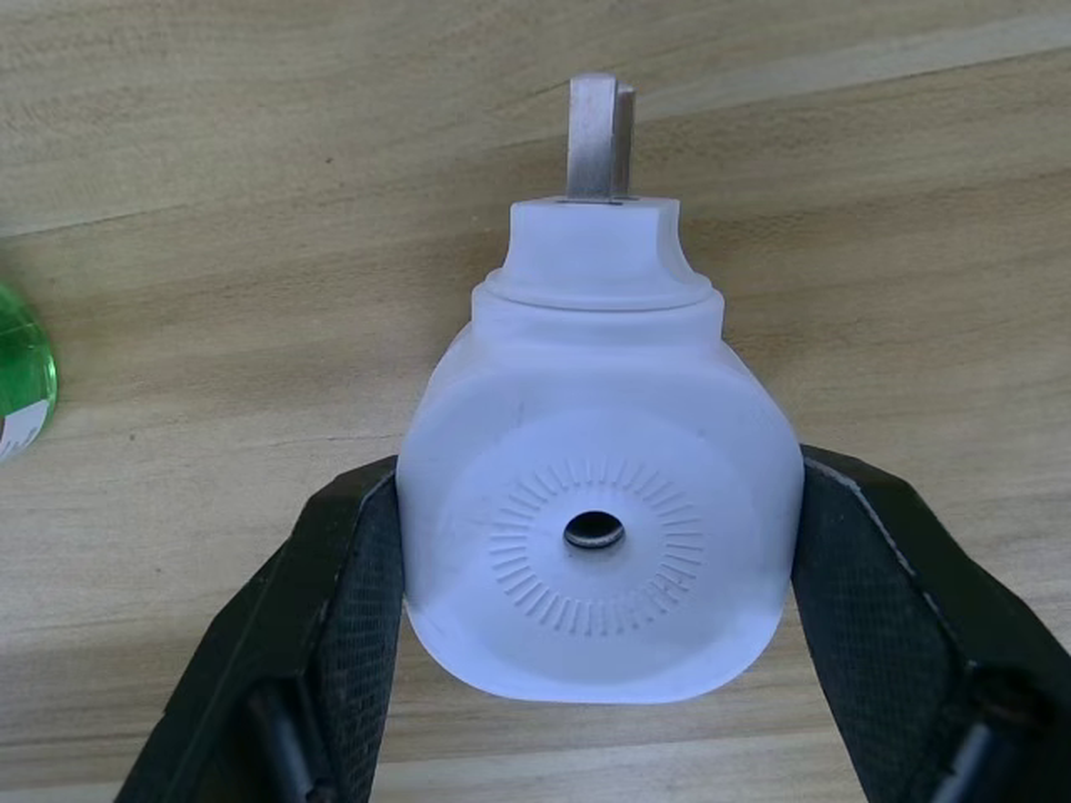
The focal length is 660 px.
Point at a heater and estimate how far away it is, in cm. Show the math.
Pixel: (601, 521)
Edge pixels: (435, 370), (782, 414)
Size in the image = sqrt((782 - 435)^2 + (414 - 370)^2) = 350 px
Actual size ≈ 4.7 cm
Distance from the camera = focal length * actual size / size in the image = 660 * 4.7 / 350 = 8.9 cm
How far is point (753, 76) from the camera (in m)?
0.100
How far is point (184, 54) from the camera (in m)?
0.102
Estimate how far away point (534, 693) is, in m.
0.095
